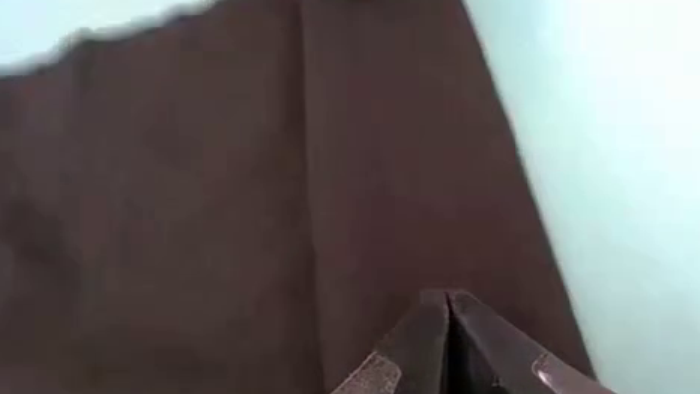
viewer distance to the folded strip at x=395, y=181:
7.0 inches
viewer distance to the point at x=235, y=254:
7.8 inches
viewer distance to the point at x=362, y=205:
7.0 inches
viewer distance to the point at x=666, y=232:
6.0 inches
